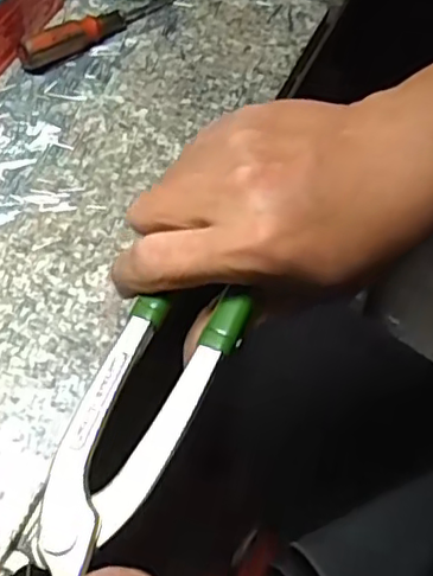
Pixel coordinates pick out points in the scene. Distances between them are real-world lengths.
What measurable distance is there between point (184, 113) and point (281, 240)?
237 millimetres

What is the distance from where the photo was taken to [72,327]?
14.64 inches

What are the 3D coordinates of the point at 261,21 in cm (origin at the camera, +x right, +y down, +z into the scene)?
(3.2, -19.4, 51.3)

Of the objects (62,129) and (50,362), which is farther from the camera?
(62,129)

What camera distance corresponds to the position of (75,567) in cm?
21.3

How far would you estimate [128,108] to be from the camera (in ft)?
1.505

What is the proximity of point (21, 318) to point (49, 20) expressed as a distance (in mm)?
256

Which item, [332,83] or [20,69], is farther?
[332,83]

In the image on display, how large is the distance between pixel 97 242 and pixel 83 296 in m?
0.036

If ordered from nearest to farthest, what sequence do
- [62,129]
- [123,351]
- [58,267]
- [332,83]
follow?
[123,351] → [58,267] → [62,129] → [332,83]

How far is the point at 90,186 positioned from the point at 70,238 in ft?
0.131

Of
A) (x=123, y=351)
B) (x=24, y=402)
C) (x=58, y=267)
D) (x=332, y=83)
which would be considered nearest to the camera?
(x=123, y=351)

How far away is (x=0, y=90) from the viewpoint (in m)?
0.457

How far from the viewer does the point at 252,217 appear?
248mm

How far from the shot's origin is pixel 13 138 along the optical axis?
0.435m

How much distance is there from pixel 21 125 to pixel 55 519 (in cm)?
29.2

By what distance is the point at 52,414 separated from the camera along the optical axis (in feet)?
1.134

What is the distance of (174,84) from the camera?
0.473m

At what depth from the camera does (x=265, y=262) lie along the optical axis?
0.816 feet

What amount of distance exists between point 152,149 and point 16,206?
9.4 cm

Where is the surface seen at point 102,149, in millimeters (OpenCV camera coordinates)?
(-72, -87, 438)

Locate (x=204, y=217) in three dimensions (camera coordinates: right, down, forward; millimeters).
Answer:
(-5, -26, 257)
